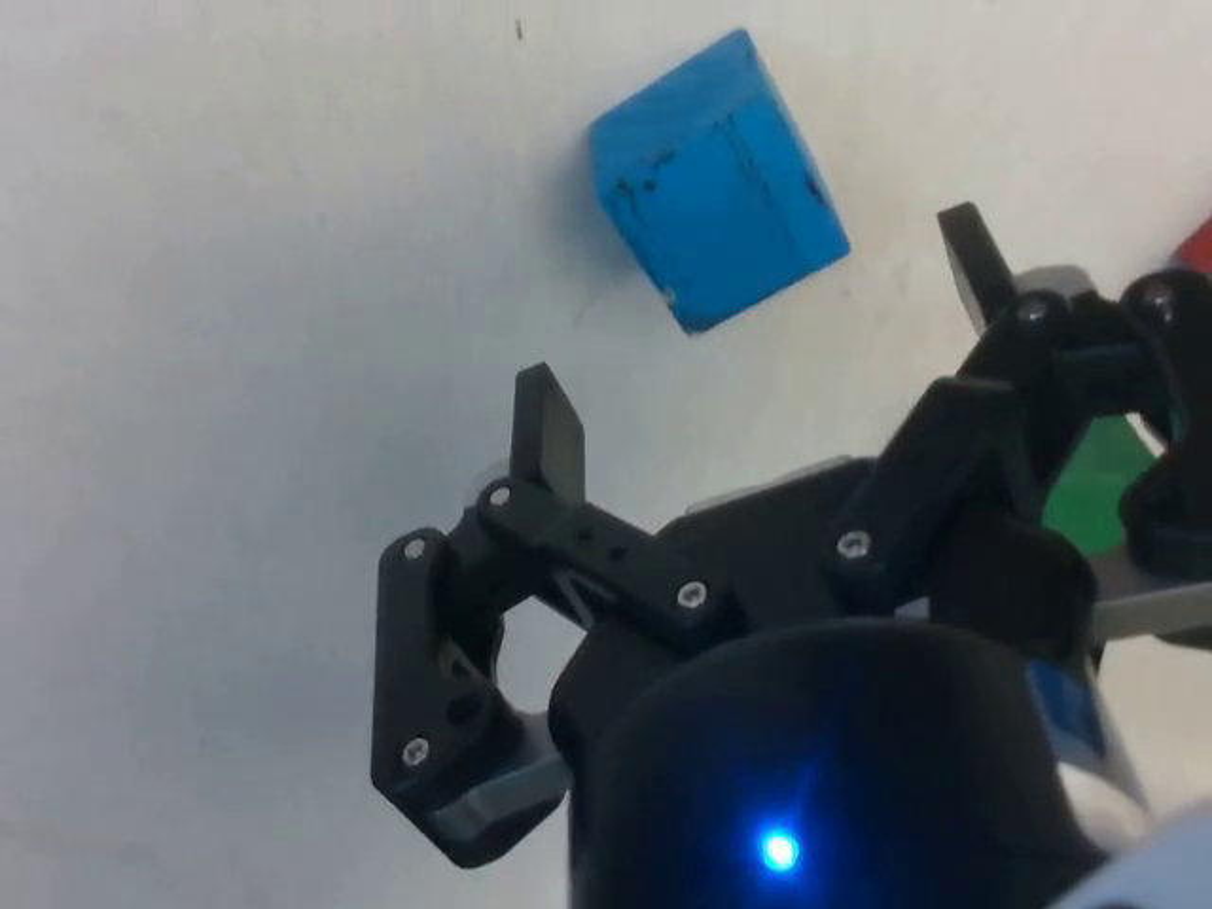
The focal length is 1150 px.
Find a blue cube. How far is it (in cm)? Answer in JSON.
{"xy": [709, 180], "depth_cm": 28.1}
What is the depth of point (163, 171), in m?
0.334
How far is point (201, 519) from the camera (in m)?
0.408
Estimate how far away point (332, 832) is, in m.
0.510
